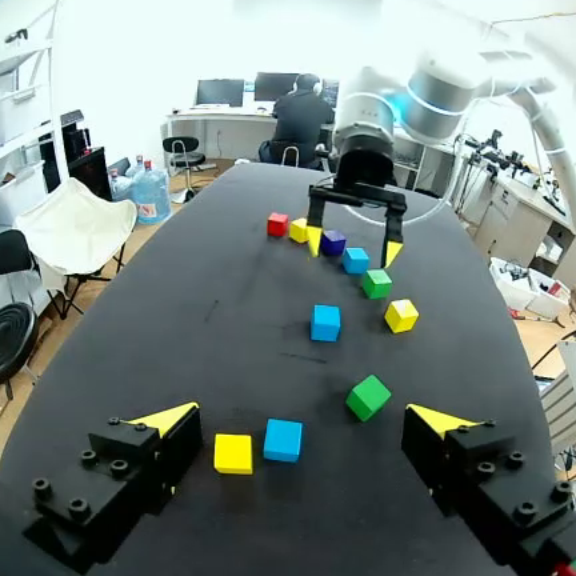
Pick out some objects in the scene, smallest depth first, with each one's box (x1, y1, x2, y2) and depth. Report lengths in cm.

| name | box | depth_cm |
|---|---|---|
| yellow cube | [213, 433, 253, 475] | 20.5 |
| blue cube | [264, 419, 303, 463] | 22.0 |
| green cube | [347, 375, 391, 421] | 25.8 |
| blue cube | [311, 305, 340, 341] | 32.3 |
| yellow cube | [384, 299, 419, 333] | 34.2 |
| green cube | [361, 269, 392, 299] | 38.2 |
| blue cube | [343, 248, 369, 275] | 42.0 |
| purple cube | [321, 231, 347, 256] | 45.2 |
| yellow cube | [289, 217, 308, 244] | 47.3 |
| red cube | [267, 212, 289, 237] | 47.8 |
| large water bottle | [131, 161, 171, 224] | 171.3 |
| black office chair | [163, 136, 205, 203] | 182.0 |
| computer monitor | [255, 72, 299, 101] | 229.4 |
| computer monitor | [196, 79, 244, 107] | 240.2 |

